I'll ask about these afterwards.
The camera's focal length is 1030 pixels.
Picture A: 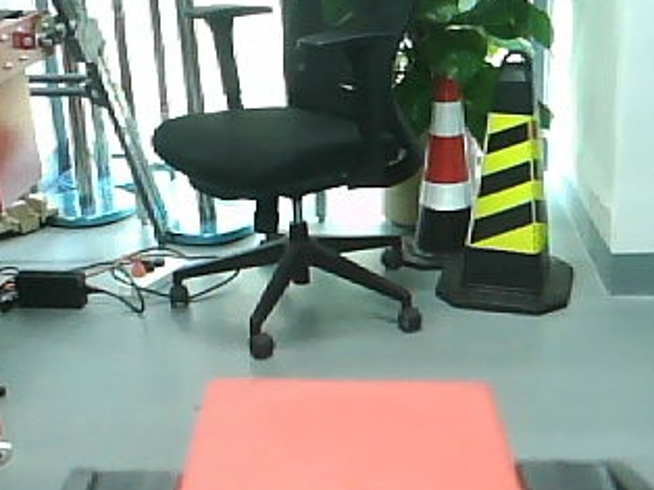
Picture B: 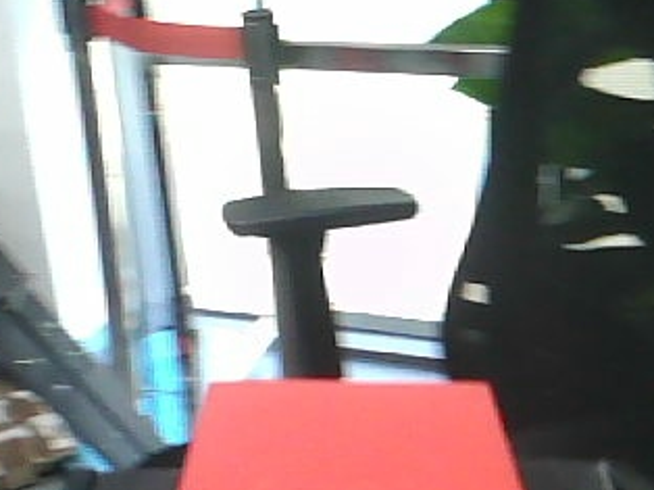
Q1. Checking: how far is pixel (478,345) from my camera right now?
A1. Roughly 4.0 feet

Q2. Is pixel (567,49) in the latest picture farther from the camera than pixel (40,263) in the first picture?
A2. Nope

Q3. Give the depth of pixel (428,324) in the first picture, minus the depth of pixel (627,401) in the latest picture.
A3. 4.5 feet

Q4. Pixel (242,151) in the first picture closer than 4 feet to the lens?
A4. Nope

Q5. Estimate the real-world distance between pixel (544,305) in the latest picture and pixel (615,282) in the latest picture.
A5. Roughly 0.3 feet

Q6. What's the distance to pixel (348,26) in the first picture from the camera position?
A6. Roughly 8.1 feet

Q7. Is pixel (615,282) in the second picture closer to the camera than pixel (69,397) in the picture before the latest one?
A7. Yep

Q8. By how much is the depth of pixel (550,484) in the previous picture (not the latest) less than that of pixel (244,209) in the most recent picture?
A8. 3.6 feet

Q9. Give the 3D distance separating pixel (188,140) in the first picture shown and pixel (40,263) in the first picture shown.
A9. Roughly 2.5 feet

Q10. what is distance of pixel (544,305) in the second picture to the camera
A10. Roughly 3.7 feet

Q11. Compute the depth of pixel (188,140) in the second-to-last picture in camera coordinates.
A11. Roughly 7.7 feet

